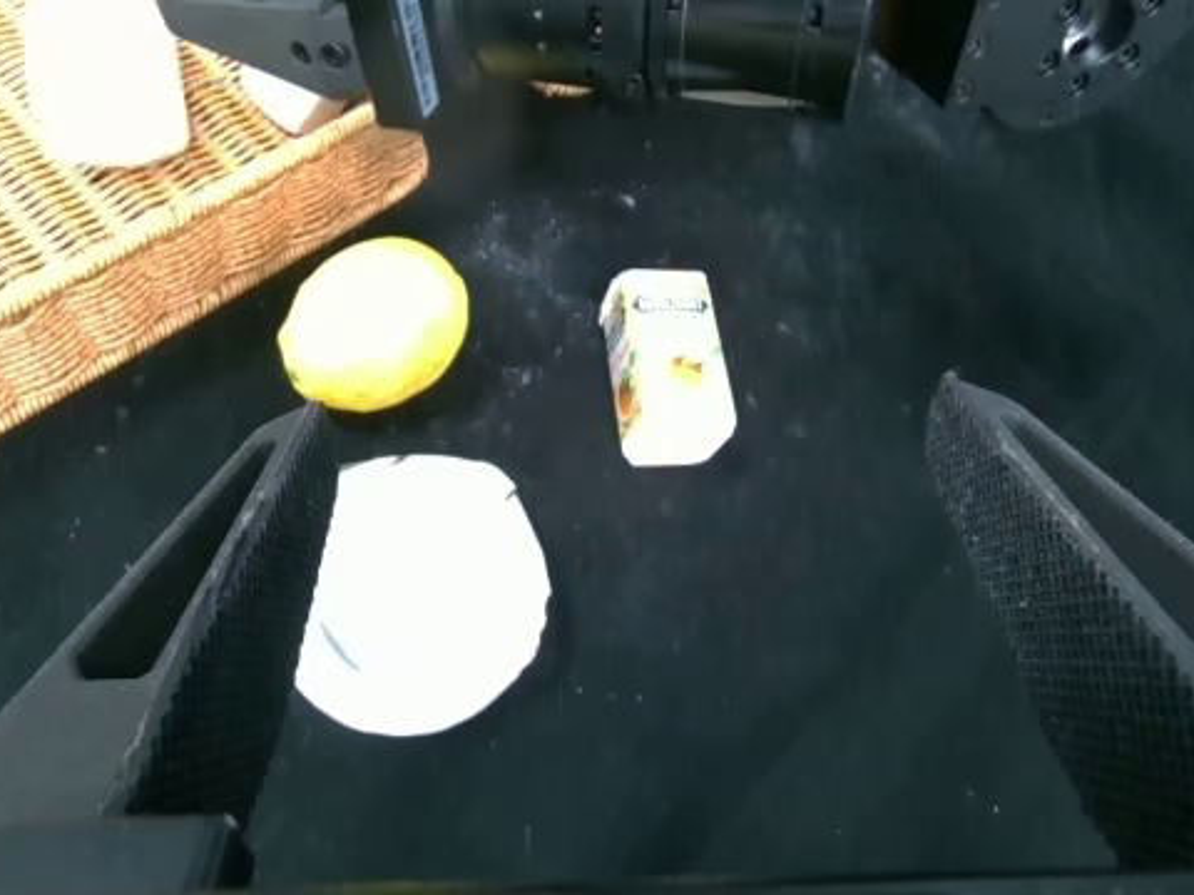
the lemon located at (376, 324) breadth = 8.0 cm.
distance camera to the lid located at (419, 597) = 30.1 cm.
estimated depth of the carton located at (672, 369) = 34.3 cm.
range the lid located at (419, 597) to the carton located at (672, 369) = 14.1 cm.
